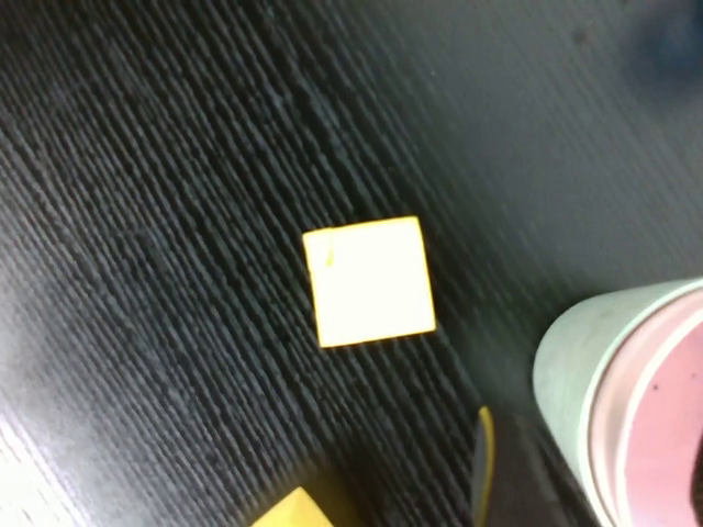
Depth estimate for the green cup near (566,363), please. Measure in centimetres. Around 22.1 cm.
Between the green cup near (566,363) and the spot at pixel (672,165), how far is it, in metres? Around 0.101 m.
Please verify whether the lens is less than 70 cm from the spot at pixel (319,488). Yep.
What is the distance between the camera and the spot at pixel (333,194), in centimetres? Around 26.4 cm.
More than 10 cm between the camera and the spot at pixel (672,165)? Yep.
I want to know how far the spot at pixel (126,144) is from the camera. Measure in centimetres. Around 26.1 cm.
